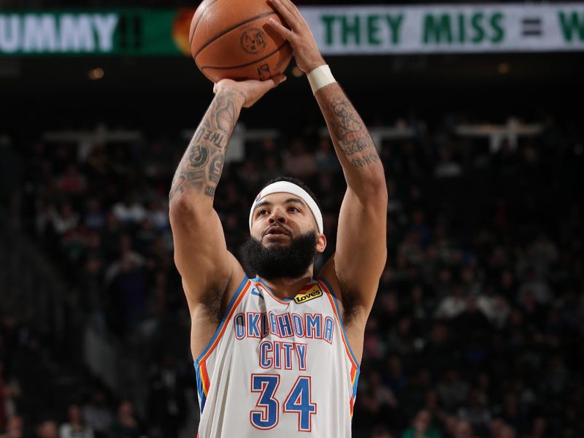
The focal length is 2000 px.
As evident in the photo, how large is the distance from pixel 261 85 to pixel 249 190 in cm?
1903

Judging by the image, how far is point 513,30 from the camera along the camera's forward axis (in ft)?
83.3

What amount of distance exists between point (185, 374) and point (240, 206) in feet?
16.2

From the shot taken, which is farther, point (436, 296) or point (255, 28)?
point (436, 296)

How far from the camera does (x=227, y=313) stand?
730 cm

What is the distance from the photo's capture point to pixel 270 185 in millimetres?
8055

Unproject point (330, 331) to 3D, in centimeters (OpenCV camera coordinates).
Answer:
(14, 41, 730)

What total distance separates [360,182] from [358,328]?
0.56 meters

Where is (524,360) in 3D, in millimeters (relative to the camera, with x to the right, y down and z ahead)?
(2694, 1645, 23141)

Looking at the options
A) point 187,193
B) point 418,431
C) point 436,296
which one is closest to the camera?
point 187,193

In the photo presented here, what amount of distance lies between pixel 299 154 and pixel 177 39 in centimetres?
370

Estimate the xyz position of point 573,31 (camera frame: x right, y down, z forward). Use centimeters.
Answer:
(355, -237, 2520)

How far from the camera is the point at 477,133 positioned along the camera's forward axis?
35.1m

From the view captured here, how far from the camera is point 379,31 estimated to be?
82.9ft

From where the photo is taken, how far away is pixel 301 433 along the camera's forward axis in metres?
6.82

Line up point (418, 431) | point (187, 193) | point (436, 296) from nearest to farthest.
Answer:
point (187, 193), point (418, 431), point (436, 296)

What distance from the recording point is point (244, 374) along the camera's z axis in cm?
699

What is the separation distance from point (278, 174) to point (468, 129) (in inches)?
331

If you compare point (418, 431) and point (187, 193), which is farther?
point (418, 431)

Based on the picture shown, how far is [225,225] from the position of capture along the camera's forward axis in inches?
960

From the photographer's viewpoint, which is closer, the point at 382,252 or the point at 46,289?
the point at 382,252

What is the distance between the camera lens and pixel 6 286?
25.1 meters

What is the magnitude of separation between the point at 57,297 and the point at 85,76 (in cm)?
904
